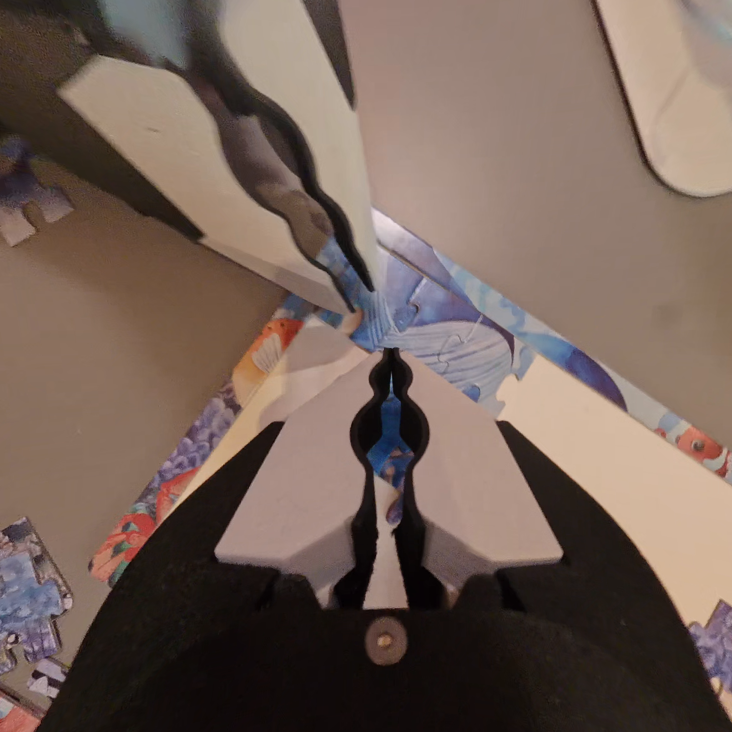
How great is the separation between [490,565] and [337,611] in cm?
2.7

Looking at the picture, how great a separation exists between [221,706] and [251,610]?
13 mm

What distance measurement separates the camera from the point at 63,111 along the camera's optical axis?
0.318ft

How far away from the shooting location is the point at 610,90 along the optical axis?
19.1 centimetres

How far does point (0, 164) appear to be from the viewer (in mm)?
199

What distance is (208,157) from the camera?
11.2 centimetres

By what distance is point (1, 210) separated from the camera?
196 mm

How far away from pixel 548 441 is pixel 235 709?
6.54 inches

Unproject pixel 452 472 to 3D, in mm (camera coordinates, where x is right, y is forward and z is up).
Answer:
(19, 78, -24)

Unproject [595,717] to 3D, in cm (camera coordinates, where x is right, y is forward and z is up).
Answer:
(2.7, 3.8, -4.1)

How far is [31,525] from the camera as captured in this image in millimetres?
177

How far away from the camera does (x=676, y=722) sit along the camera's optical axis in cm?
3.7

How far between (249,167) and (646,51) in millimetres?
210

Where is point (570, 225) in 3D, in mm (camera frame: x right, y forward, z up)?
(104, 183, 70)

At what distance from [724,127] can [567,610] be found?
254 mm

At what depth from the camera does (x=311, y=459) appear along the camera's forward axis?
83mm

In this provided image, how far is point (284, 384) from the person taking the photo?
0.18 m

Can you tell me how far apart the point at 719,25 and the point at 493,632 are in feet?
0.99
